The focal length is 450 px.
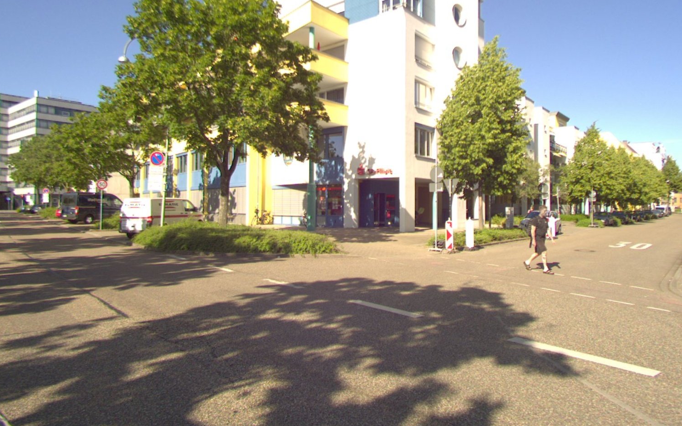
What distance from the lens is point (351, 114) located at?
28.1 metres

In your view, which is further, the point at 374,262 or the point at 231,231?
the point at 231,231

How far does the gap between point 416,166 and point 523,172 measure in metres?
6.40

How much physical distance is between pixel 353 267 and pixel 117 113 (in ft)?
76.0

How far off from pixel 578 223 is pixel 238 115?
151 feet

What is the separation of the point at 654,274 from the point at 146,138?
1051 inches

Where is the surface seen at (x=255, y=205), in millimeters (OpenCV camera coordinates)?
(-5960, -516, 31985)

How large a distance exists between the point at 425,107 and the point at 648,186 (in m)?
44.2

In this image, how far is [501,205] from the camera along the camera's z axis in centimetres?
4536

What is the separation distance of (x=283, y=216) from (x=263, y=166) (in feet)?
12.4

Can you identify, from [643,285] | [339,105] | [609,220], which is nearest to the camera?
[643,285]

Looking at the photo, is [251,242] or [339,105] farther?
[339,105]

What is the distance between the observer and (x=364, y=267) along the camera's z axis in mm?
12523

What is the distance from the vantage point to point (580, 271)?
39.8ft

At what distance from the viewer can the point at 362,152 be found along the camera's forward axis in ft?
90.3

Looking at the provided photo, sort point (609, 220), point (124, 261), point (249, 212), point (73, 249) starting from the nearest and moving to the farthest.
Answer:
point (124, 261) < point (73, 249) < point (249, 212) < point (609, 220)

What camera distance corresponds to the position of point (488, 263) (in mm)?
13745

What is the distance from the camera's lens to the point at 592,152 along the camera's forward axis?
41.8 meters

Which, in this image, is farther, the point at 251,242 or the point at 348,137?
the point at 348,137

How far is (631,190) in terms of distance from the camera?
55.7 metres

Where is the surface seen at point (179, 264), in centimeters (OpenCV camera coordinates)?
(-447, 137, 1278)

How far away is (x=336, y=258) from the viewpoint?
14711 mm

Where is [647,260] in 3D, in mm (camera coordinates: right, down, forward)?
(10065, 1510, 14797)
